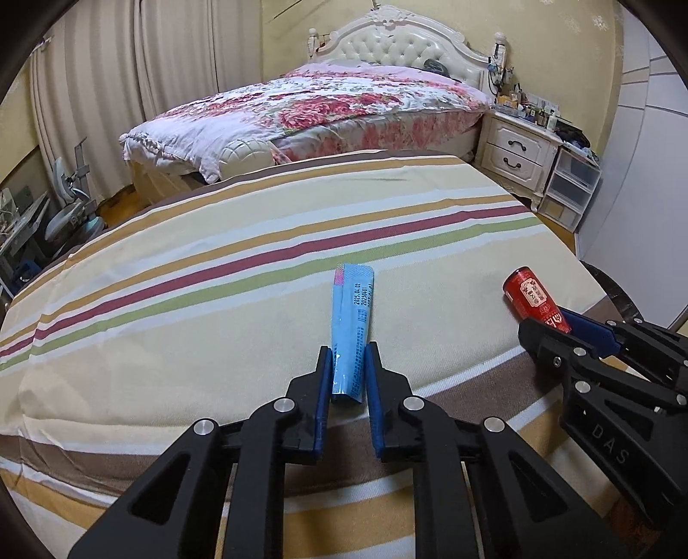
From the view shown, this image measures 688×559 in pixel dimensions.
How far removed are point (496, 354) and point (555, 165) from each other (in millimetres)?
1781

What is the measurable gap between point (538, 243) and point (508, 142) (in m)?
1.594

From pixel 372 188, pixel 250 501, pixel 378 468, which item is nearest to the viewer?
pixel 250 501

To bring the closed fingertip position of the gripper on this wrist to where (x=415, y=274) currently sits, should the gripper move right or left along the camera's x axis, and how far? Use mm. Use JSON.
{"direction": "right", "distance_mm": 43}

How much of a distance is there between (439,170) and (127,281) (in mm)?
328

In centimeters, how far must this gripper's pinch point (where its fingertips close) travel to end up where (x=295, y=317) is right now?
3.7

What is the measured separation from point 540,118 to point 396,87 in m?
1.142

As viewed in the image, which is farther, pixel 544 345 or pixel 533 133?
pixel 533 133

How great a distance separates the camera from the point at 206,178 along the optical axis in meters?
0.378

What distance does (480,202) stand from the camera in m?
0.219

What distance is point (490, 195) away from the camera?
23.1 centimetres

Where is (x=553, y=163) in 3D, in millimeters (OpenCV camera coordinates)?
(1285, -786, 1131)

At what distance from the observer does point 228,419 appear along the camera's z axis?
105 millimetres

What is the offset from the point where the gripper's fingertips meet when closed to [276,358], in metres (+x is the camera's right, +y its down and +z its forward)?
(-0.036, 0.001, -0.003)

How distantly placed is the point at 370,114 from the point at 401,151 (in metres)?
0.390

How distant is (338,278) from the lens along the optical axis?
0.152 m

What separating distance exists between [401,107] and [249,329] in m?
0.813

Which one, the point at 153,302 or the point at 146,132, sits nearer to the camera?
the point at 153,302

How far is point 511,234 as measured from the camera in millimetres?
189

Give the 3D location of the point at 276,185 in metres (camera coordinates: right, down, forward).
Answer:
(-0.071, -0.103, 0.242)

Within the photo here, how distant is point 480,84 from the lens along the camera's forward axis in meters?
1.304

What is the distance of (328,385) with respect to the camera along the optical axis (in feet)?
0.310

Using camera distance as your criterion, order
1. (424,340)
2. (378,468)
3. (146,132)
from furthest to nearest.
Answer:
(146,132) → (424,340) → (378,468)

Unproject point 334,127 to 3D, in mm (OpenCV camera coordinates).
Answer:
(-29, -353, 498)

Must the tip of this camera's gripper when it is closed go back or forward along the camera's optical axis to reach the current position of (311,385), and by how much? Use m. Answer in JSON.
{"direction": "back", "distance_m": 0.039}

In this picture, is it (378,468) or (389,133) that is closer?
(378,468)

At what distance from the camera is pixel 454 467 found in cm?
5.1
